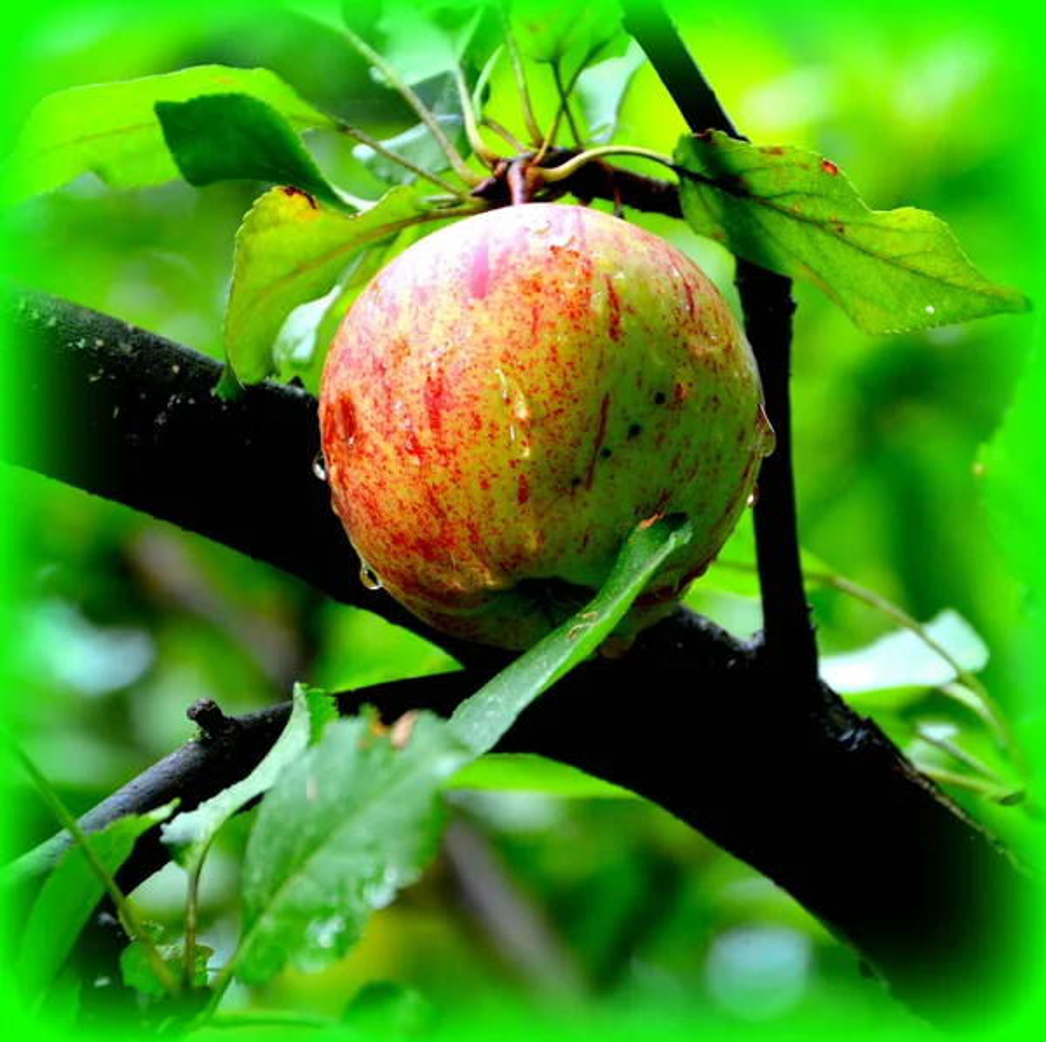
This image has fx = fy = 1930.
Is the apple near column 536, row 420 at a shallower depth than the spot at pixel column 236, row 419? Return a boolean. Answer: True
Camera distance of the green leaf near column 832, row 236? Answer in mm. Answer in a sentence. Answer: The distance from the camera to the green leaf near column 832, row 236 is 312 mm.
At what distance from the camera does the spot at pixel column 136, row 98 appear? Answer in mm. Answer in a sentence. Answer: The z-distance from the camera to the spot at pixel column 136, row 98 is 356 mm.
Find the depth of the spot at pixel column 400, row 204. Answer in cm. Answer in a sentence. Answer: The spot at pixel column 400, row 204 lies at roughly 32.2 cm from the camera.
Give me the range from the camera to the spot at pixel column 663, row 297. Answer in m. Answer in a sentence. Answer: The distance from the camera to the spot at pixel column 663, row 297 is 0.295 m.
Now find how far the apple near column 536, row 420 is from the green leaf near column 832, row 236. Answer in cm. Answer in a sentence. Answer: The green leaf near column 832, row 236 and the apple near column 536, row 420 are 6.3 cm apart.
